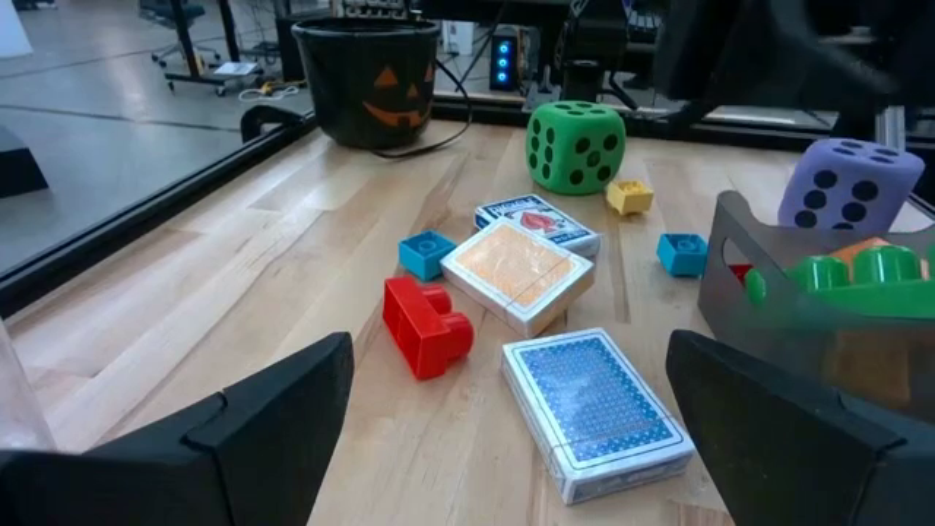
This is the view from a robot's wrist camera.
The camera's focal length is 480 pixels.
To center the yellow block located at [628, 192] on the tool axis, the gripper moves 5.6 in to the right and 1.3 in down.
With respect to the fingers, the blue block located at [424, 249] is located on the left.
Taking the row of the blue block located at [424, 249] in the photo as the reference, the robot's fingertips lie below it.
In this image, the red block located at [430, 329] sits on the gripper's left.
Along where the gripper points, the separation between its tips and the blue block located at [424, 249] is 9.8 in.
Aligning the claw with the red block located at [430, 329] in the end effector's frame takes 1.4 in to the left and 2.8 in down.
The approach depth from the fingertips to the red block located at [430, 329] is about 5.8 in.
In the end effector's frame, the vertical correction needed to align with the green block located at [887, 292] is 1.4 in down.
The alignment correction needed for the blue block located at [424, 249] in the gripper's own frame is 1.9 in to the left and 2.2 in down.
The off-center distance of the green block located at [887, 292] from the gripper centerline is 7.6 in to the right.
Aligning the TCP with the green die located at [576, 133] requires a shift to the right.
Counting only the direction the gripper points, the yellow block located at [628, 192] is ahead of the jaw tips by 14.3 in.
